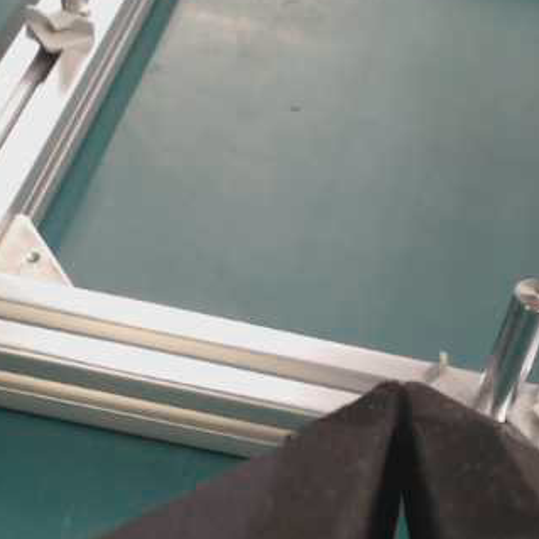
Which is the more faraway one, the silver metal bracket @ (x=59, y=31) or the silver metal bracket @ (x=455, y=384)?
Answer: the silver metal bracket @ (x=59, y=31)
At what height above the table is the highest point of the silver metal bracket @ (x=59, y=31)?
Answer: 1.4 inches
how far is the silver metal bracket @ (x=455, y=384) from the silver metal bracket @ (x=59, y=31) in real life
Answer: 8.1 inches
